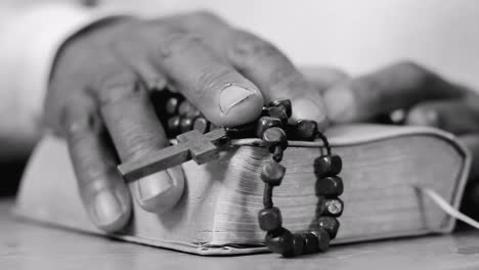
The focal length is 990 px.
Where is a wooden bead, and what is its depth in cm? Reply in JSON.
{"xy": [279, 241], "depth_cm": 40.4}
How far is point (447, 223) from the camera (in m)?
0.490
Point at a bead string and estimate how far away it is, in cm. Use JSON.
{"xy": [275, 171], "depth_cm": 40.4}
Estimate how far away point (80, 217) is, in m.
0.525
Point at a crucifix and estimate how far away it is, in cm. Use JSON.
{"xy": [177, 153], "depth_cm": 41.4}
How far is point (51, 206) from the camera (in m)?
0.559
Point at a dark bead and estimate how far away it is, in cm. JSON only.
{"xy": [242, 131], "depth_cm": 42.1}
